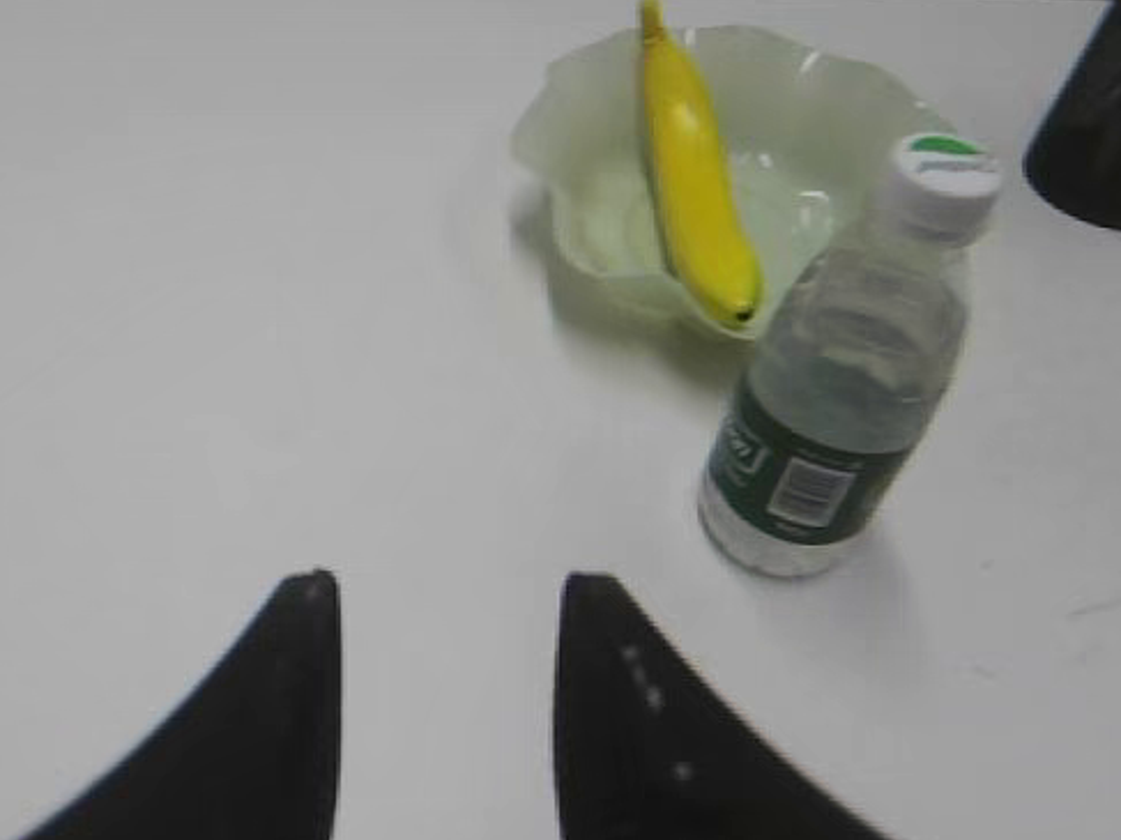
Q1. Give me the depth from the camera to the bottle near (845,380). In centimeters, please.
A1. Estimated at 35.0 cm.

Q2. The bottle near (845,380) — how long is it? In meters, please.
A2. Somewhere around 0.165 m.

